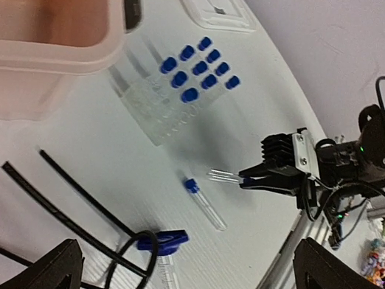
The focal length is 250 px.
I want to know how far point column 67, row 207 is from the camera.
0.220 m
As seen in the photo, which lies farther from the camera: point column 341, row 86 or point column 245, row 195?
point column 341, row 86
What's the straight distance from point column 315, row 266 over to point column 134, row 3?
0.206 m
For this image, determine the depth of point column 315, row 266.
0.079 m
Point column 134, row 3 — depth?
0.175 m
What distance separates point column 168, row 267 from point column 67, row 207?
0.130 m
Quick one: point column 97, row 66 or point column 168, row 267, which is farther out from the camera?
point column 168, row 267
